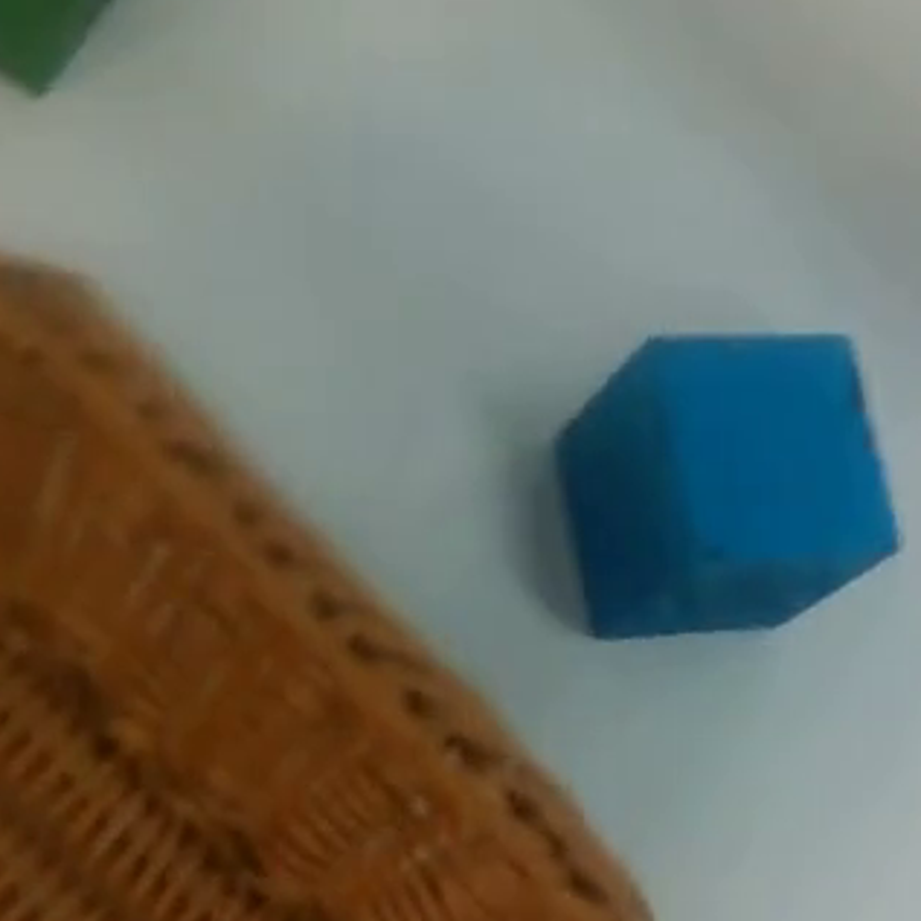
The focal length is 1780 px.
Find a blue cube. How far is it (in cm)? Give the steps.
Location: (724, 483)
Edge pixels: (567, 512), (875, 450)
Apparent size = √((875 − 567)² + (512 − 450)²) = 314 px
True size ≈ 6.7 cm
Distance = focal length × true size / apparent size = 1780 × 6.7 / 314 = 38.0 cm
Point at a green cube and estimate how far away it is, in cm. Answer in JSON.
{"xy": [21, 7], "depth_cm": 37.2}
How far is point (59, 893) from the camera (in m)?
0.326
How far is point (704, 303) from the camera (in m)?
0.429
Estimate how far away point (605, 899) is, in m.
0.297
